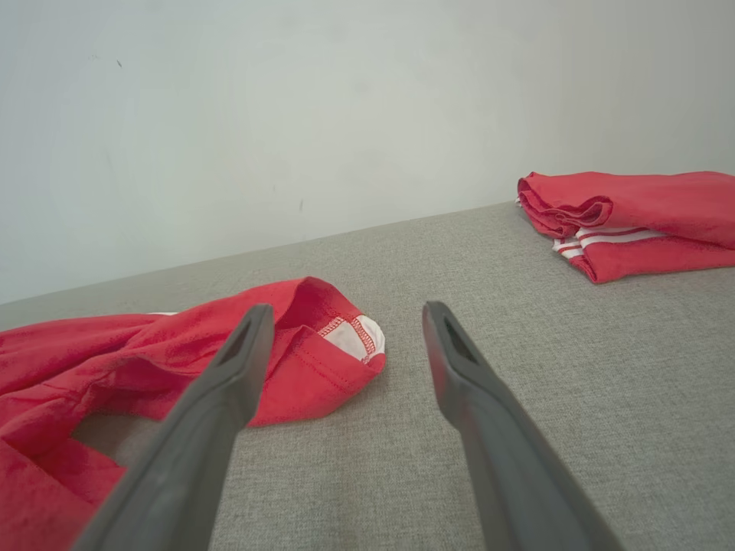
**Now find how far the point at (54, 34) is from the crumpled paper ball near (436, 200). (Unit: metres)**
not in view

